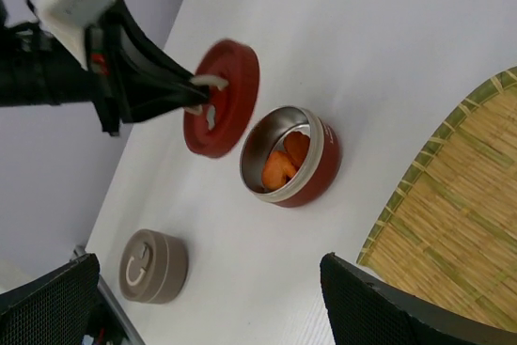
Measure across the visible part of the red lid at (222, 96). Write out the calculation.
Real size ≈ 10.6 cm
Opposite edges: (207, 155), (237, 42)
Apparent size = √((237 - 207)² + (155 - 42)²) = 117 px
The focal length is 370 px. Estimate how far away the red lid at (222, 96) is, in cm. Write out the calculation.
Distance = focal length · real size / apparent size = 370 · 10.6 / 117 = 33.5 cm
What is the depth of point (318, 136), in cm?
38.9
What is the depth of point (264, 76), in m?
0.56
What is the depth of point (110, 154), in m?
0.97
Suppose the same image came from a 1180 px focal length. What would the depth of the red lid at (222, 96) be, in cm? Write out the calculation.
Distance = focal length · real size / apparent size = 1180 · 10.6 / 117 = 106.9 cm
